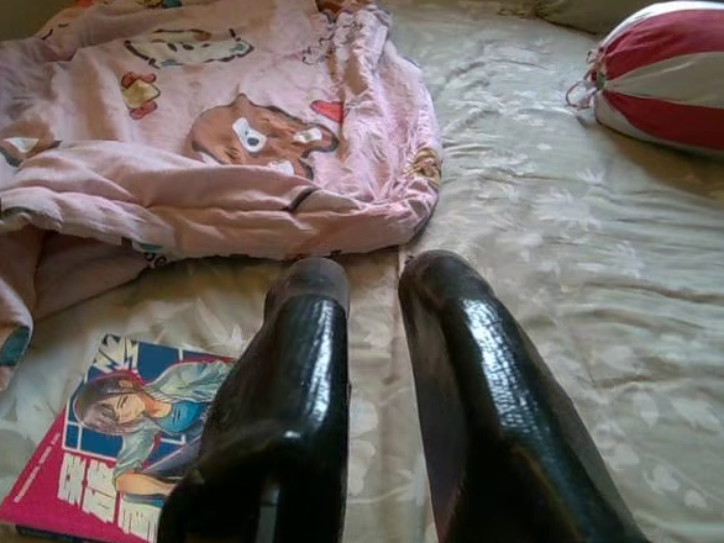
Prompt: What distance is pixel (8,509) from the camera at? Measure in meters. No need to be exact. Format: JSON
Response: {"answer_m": 0.30}

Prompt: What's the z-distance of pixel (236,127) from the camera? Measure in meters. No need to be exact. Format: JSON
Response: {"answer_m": 0.66}

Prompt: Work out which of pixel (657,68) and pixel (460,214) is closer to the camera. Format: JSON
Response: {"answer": "pixel (460,214)"}

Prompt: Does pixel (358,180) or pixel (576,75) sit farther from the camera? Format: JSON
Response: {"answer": "pixel (576,75)"}

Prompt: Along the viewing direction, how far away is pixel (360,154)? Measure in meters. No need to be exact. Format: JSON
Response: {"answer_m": 0.63}

